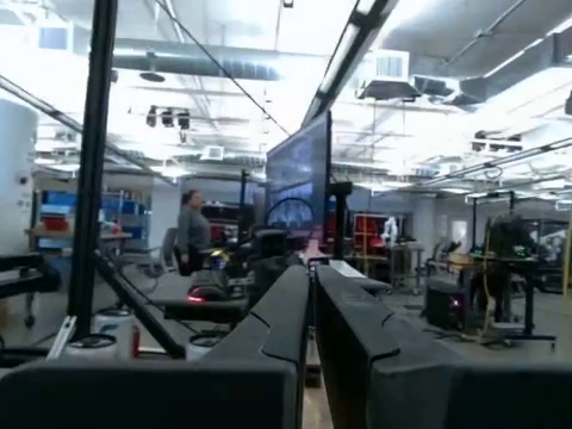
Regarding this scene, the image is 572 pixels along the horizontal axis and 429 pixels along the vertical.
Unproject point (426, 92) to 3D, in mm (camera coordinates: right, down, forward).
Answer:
(1431, -1251, 4012)

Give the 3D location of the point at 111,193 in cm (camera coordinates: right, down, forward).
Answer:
(-219.8, -26.1, 479.7)

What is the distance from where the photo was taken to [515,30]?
11.082 feet

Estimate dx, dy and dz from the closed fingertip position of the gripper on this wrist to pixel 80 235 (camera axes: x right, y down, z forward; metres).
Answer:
(-0.409, 0.022, 0.632)

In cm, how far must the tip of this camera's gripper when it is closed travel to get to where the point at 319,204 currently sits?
117.6

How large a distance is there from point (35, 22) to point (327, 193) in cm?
392.8

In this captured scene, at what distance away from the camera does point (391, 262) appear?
527.8cm

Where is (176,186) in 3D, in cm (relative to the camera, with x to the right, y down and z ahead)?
(-145.6, -37.1, 512.4)

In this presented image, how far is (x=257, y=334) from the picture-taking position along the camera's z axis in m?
0.066

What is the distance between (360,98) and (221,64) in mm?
1502

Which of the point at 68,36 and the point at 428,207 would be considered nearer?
the point at 68,36

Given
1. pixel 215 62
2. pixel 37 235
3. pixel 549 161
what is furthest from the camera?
pixel 549 161

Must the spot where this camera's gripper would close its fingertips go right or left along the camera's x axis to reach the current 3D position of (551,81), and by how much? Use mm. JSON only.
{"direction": "right", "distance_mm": 2521}

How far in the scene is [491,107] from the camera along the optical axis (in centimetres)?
458.2

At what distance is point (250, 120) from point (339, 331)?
5209 millimetres

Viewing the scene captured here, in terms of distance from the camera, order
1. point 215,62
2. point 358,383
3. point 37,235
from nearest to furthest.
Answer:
point 358,383
point 215,62
point 37,235

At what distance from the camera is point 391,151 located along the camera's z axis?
5.190m

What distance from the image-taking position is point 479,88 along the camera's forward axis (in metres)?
4.063

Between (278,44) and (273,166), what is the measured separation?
2.334 meters

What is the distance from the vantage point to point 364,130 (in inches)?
200.22

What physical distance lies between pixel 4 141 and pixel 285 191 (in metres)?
3.940

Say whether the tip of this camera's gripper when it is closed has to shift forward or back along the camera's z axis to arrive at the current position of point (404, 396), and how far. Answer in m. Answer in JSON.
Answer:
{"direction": "back", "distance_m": 0.053}

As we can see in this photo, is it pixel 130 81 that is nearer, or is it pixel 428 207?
pixel 130 81

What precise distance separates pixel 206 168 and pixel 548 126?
4479 millimetres

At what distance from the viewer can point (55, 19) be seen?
3690 millimetres

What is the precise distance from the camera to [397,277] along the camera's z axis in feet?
17.626

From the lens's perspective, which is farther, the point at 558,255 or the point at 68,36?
the point at 558,255
